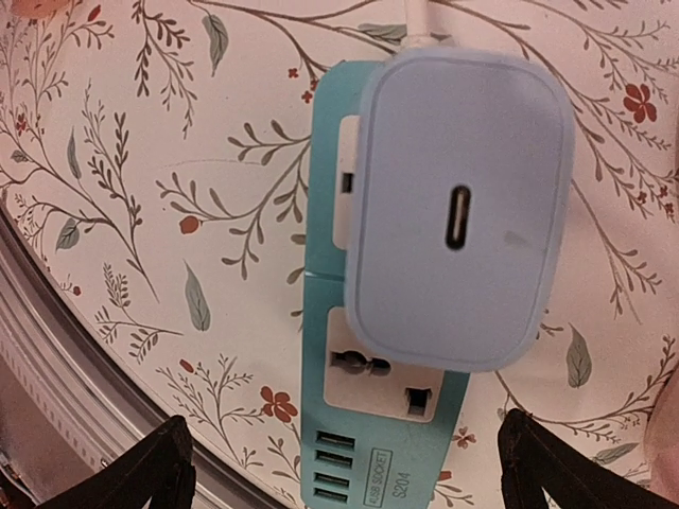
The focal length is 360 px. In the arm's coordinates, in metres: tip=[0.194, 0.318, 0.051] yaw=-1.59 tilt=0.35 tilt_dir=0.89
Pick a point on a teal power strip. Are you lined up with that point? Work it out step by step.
Teal power strip: at (393, 424)
Spot straight below the gripper: (354, 416)
Gap right in the image ≈ 0.012 m
Gap up in the image ≈ -0.002 m
Image right, in the arm's axes = (cos(yaw), sin(yaw)) = (cos(-1.59), sin(-1.59)) = (-0.019, -1.000)
Image up, in the arm's axes = (-sin(yaw), cos(yaw)) = (1.000, -0.019)
Move = gap right × image right + gap up × image up = 0.012 × (-0.019, -1.000) + (-0.002) × (1.000, -0.019) = (-0.002, -0.012) m
Target = tip + move = (0.194, 0.318) + (-0.002, -0.012) = (0.192, 0.306) m
Length of the move = √((-0.002)² + (-0.012)²) = 0.012 m
Lined up (within 0.02 m)? 0.012 < 0.02, so yes
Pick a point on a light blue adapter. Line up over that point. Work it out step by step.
Light blue adapter: at (462, 212)
Spot straight below the gripper: (354, 416)
Gap right in the image ≈ 0.025 m
Gap up in the image ≈ 0.066 m
Image right, in the arm's axes = (cos(yaw), sin(yaw)) = (cos(-1.59), sin(-1.59)) = (-0.019, -1.000)
Image up, in the arm's axes = (-sin(yaw), cos(yaw)) = (1.000, -0.019)
Move = gap right × image right + gap up × image up = 0.025 × (-0.019, -1.000) + 0.066 × (1.000, -0.019) = (0.066, -0.026) m
Target = tip + move = (0.194, 0.318) + (0.066, -0.026) = (0.260, 0.292) m
Length of the move = √(0.066² + (-0.026)²) = 0.071 m
Lined up already (within 0.02 m)? 0.071 ≥ 0.02, so no
